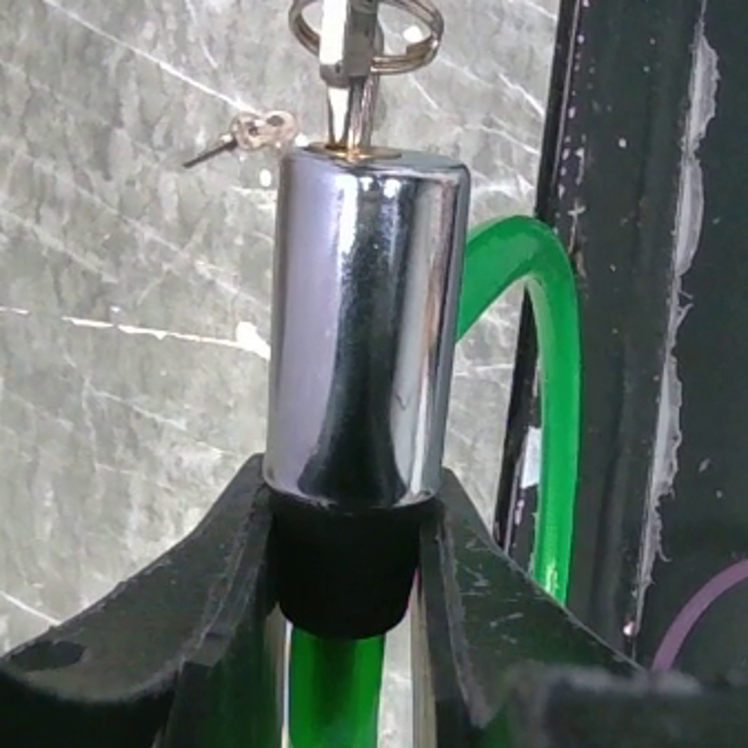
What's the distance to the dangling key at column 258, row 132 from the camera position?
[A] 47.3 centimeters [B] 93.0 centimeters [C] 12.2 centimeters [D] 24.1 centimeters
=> [A]
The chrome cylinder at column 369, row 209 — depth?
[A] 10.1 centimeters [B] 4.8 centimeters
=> [A]
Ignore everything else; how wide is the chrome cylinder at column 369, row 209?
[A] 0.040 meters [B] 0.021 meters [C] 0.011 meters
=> [B]
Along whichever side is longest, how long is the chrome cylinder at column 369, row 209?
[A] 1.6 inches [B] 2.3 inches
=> [A]
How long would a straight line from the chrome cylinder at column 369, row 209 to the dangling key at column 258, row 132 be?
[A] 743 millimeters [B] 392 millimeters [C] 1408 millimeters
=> [B]
